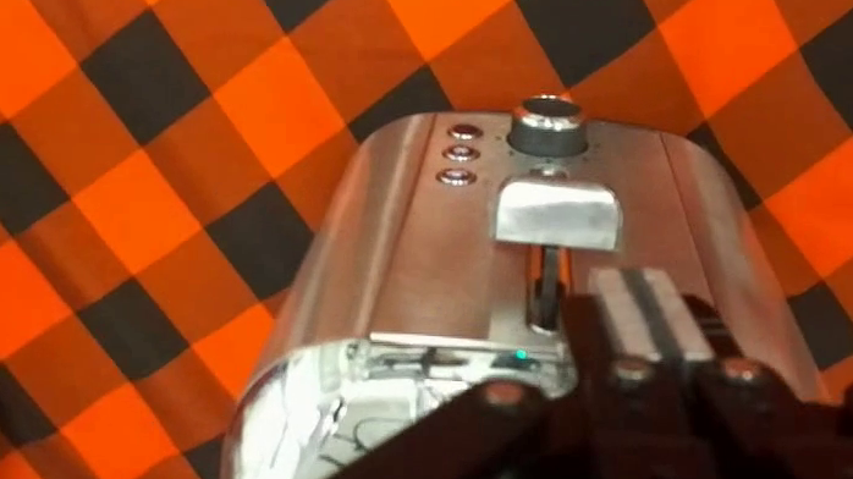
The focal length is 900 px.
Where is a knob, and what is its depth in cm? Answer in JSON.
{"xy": [545, 135], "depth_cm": 28.0}
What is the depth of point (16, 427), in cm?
41.9
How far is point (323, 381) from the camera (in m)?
0.191
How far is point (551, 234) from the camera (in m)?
0.207
